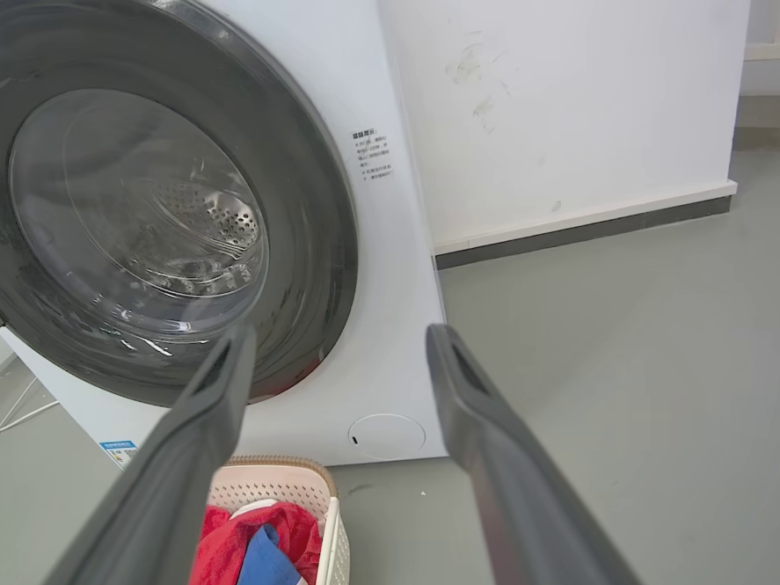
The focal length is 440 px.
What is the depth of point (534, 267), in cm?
102.2
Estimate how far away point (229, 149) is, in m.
0.400
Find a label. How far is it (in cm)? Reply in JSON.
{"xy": [373, 148], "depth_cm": 39.9}
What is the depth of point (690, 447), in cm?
58.6
